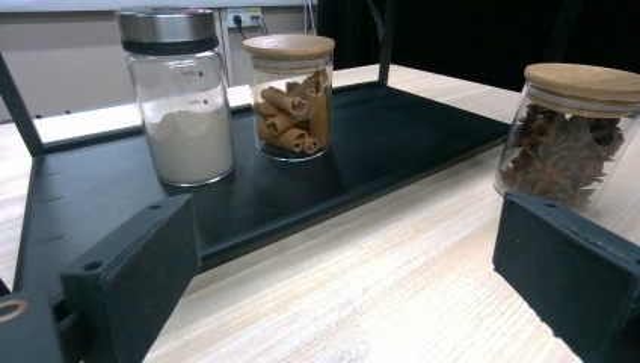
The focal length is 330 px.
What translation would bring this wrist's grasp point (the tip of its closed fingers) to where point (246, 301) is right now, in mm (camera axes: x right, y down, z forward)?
(-44, 50, 42)

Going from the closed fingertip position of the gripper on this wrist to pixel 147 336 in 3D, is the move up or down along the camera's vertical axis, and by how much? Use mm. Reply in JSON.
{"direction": "down", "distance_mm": 26}

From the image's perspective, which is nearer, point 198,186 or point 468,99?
point 198,186

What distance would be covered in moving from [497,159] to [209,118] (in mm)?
256

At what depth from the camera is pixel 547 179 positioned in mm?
215

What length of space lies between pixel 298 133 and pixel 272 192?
0.062 m

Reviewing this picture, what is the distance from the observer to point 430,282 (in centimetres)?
17.0

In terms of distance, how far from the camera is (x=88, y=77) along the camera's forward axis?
1364 mm

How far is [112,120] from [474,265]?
1.354 ft

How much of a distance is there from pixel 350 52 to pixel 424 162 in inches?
50.66

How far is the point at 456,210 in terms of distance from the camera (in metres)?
0.228

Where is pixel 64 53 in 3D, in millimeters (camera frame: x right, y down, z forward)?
(-1011, -507, 1291)

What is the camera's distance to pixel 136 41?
7.54 inches

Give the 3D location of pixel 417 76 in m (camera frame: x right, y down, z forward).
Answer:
(0.181, -0.191, 0.596)

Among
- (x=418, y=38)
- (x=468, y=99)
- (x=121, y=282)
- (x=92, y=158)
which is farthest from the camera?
(x=418, y=38)

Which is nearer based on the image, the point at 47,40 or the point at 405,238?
the point at 405,238

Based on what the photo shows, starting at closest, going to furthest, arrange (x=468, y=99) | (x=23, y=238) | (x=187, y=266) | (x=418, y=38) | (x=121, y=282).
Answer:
(x=121, y=282) < (x=187, y=266) < (x=23, y=238) < (x=468, y=99) < (x=418, y=38)

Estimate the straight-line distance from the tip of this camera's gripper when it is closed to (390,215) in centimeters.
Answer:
11.6

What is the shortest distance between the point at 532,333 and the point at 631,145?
322 mm

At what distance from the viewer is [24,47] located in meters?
1.219

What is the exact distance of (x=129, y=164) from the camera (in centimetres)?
26.9

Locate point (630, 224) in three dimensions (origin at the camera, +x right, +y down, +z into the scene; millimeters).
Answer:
(212, 29, 221)

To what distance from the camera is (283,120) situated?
0.266 m

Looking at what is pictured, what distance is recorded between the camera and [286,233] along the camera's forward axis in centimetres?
19.7

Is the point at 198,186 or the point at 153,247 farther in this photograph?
the point at 198,186

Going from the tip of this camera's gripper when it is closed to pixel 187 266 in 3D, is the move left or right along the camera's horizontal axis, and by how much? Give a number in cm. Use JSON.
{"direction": "left", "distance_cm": 4.5}
